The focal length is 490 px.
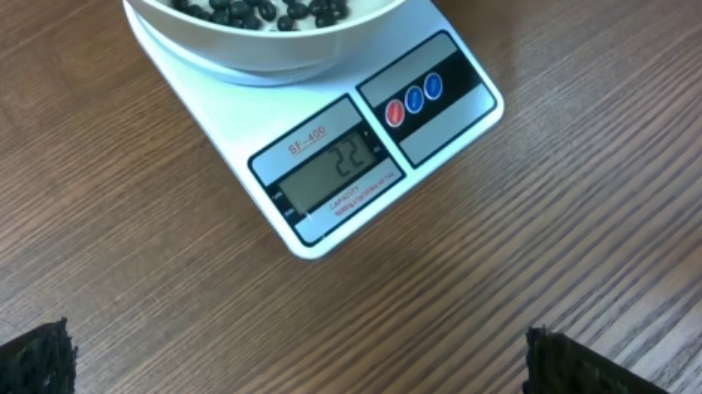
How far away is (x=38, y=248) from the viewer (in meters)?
0.236

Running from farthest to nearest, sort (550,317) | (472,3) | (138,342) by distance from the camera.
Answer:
1. (472,3)
2. (550,317)
3. (138,342)

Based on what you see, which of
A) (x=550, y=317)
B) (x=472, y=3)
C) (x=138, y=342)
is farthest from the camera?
(x=472, y=3)

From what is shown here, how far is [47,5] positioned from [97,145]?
9.3 cm

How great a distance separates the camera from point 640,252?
0.988ft

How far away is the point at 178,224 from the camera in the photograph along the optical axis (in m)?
0.252

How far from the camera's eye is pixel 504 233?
0.287 meters

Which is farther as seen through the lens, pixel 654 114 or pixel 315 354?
pixel 654 114

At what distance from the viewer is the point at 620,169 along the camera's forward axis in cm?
31.1

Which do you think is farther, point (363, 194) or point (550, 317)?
point (550, 317)

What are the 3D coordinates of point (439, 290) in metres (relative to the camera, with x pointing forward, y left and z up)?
(0.273, -0.048, -0.051)

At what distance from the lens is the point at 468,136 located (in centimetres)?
27.8

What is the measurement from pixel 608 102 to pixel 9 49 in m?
0.363

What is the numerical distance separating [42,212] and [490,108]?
251 mm

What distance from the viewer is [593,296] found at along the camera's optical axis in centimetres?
28.9

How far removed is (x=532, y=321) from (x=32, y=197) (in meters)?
0.279

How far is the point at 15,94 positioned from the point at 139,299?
0.133 m

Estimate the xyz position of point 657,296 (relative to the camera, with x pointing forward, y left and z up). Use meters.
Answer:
(0.297, -0.178, -0.058)

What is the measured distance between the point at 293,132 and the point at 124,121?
0.096 metres

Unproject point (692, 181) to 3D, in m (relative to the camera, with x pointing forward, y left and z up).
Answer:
(0.319, -0.213, 0.010)

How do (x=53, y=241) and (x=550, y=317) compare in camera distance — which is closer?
(x=53, y=241)

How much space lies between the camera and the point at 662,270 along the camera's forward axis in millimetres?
301

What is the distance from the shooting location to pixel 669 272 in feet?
0.991
